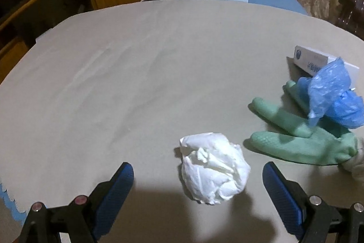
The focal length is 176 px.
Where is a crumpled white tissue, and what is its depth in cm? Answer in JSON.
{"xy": [214, 168], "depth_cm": 11.7}
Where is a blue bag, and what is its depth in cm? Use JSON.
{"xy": [337, 99], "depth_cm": 12.8}
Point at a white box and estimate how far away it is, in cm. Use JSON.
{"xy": [311, 59], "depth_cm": 18.4}
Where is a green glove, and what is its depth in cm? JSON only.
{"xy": [297, 142], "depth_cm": 14.6}
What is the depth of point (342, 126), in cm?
13.7
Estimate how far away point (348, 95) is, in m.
0.14
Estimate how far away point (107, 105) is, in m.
0.20
